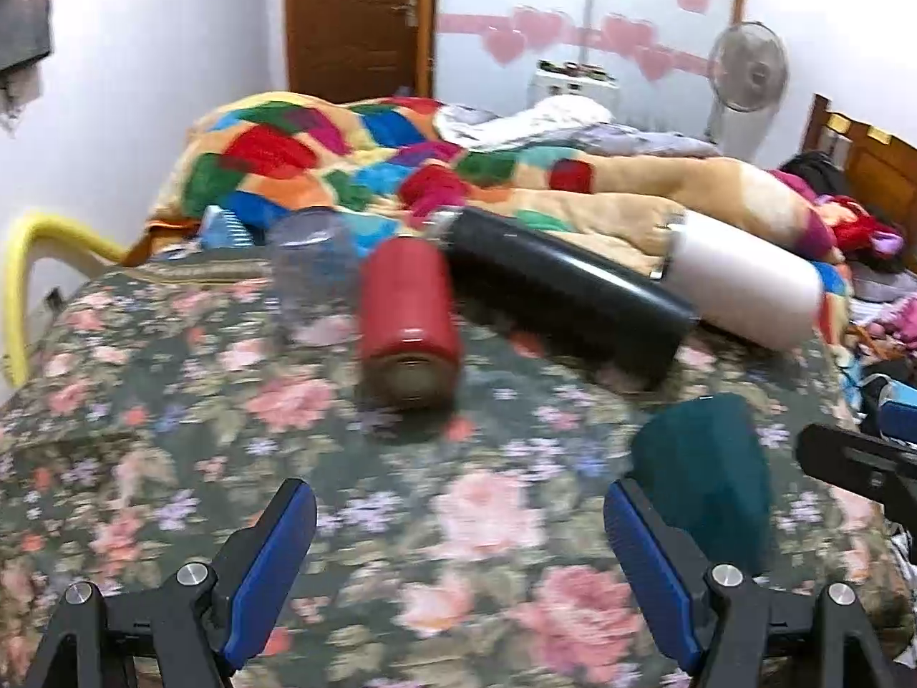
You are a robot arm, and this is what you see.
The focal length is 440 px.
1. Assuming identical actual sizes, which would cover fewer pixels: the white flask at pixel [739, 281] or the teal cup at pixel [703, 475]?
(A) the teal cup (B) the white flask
B
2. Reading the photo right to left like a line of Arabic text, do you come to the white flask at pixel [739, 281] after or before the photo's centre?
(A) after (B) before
B
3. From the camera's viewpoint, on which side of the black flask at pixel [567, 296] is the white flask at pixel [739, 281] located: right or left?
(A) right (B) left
A
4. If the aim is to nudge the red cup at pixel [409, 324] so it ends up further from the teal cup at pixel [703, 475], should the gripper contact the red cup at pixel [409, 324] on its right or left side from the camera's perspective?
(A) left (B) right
B
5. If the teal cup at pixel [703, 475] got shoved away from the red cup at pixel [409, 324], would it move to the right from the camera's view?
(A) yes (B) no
A
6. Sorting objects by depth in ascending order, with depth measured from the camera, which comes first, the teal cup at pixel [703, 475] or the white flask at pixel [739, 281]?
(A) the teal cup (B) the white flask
A
